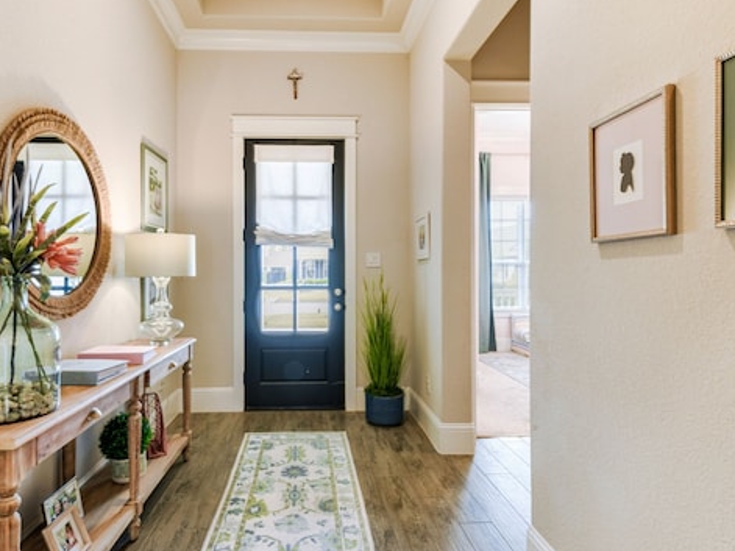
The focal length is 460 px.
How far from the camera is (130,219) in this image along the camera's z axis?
2672 millimetres

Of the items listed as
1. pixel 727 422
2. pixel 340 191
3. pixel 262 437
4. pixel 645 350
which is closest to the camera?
pixel 727 422

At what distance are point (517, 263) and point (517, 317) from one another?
2.62 ft

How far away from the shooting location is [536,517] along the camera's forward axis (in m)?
1.79

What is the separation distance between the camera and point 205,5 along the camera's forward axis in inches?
135

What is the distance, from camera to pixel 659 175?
3.87ft

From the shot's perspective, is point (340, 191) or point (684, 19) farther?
point (340, 191)

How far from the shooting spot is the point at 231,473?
256cm

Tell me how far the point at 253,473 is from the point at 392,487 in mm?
783

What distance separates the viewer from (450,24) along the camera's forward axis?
2.75 meters

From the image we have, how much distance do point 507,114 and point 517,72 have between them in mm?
2270

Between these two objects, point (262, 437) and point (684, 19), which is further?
point (262, 437)

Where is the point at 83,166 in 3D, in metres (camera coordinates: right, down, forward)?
(-1.35, -0.52, 2.06)

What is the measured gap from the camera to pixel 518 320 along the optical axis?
22.0 feet

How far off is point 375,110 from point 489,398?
273 cm

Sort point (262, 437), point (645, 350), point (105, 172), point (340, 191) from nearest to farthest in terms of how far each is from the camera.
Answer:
point (645, 350) < point (105, 172) < point (262, 437) < point (340, 191)

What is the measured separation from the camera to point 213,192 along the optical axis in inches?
144

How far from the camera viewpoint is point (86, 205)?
210 centimetres

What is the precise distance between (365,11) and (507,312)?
181 inches

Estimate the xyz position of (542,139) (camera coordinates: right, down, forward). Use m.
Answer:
(0.64, -0.50, 1.77)

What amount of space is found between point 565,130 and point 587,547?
52.0 inches

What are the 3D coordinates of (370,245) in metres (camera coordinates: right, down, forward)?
(0.01, -0.25, 3.82)

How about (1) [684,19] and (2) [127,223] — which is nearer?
(1) [684,19]
